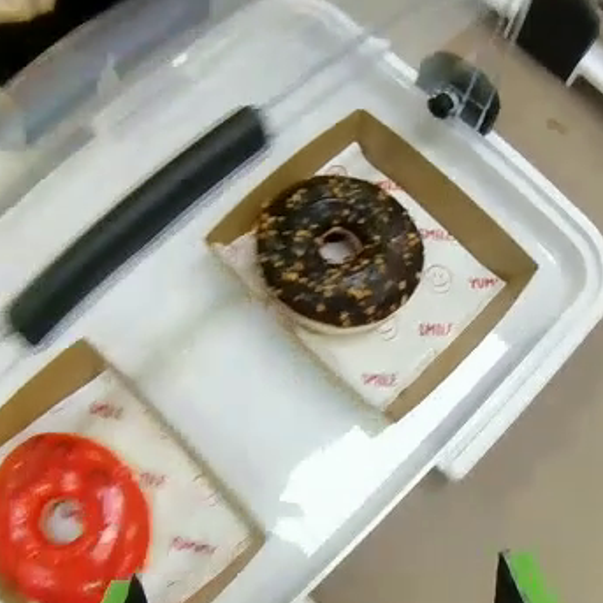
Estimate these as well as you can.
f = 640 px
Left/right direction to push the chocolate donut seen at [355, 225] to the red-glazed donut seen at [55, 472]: left.
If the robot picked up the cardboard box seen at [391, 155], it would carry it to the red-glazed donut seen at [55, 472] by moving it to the left in the frame.
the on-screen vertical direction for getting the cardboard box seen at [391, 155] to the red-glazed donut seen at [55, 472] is down
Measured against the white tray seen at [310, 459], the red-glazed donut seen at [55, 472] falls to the left in the image.
